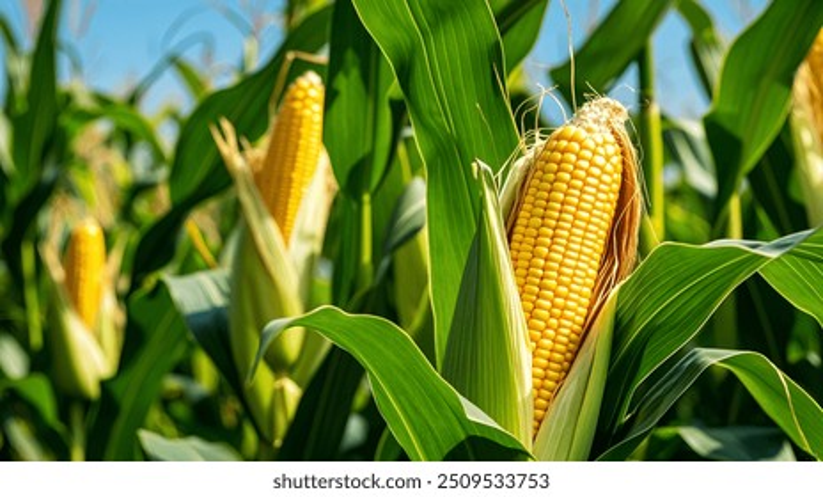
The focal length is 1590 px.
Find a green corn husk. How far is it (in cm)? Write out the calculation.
Pixel: (274, 291)
Edge pixels: (224, 121), (277, 444)
Size in the image = sqrt((277 - 224)^2 + (444 - 121)^2) = 327 px
Real size ≈ 22.5 cm
Depth = focal length * real size / size in the image = 1590 * 22.5 / 327 = 109.4 cm
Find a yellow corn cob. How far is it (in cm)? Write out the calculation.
Pixel: (570, 236)
Edge pixels: (534, 432), (595, 102)
Size in the image = sqrt((595 - 534)^2 + (432 - 102)^2) = 336 px
Real size ≈ 17.6 cm
Depth = focal length * real size / size in the image = 1590 * 17.6 / 336 = 83.3 cm
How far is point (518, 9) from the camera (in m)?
1.009
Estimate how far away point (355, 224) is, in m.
1.076
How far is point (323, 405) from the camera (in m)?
1.031
